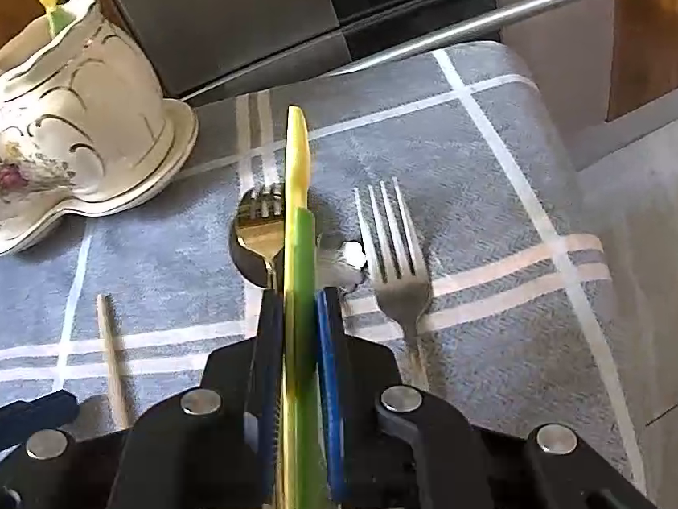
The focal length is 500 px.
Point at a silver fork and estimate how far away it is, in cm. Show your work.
Location: (393, 254)
Edge pixels: (374, 292), (429, 279)
Apparent size = √((429 - 374)² + (292 - 279)²) = 57 px
True size ≈ 2.4 cm
Distance from the camera = focal length × true size / apparent size = 500 × 2.4 / 57 = 21.1 cm
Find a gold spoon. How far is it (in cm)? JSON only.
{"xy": [246, 262], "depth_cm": 22.1}
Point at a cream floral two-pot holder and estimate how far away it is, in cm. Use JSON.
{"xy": [35, 133], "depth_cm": 22.7}
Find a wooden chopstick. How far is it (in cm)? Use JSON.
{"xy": [112, 360], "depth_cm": 22.1}
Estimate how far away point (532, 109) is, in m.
0.24
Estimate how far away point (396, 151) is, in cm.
25.1
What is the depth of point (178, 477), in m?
0.06
